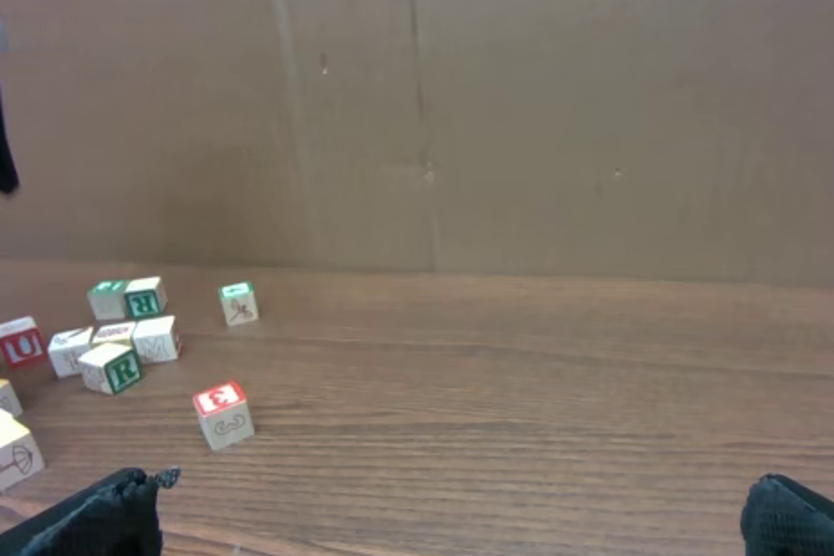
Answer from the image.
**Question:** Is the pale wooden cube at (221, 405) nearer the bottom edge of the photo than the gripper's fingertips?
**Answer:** No.

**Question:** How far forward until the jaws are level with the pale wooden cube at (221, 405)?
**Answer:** About 25.4 cm along the axis.

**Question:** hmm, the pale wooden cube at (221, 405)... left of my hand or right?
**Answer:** Left.

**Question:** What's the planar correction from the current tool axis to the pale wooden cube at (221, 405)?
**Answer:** The gripper should go 16.7 cm left and 16.5 cm down.

